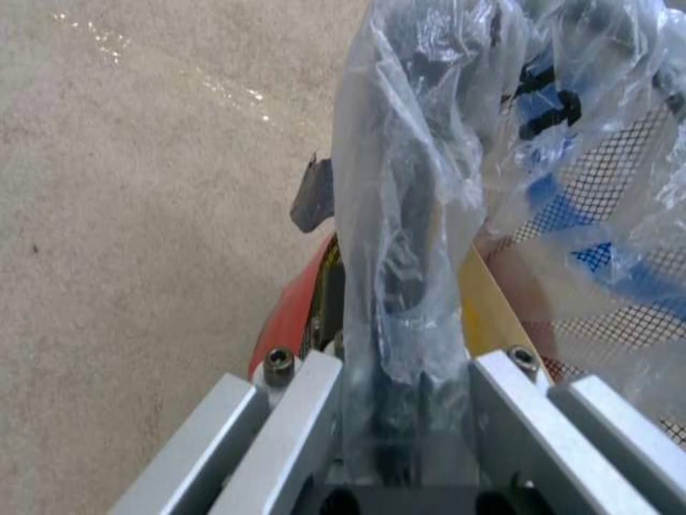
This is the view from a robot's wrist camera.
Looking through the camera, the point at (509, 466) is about 3 inches away.
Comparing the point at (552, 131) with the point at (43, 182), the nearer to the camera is the point at (552, 131).
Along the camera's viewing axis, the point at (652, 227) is 6 inches out.
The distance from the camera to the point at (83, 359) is 14 inches.
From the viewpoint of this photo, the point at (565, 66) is 6 inches away.
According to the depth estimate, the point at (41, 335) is 13 inches from the camera.
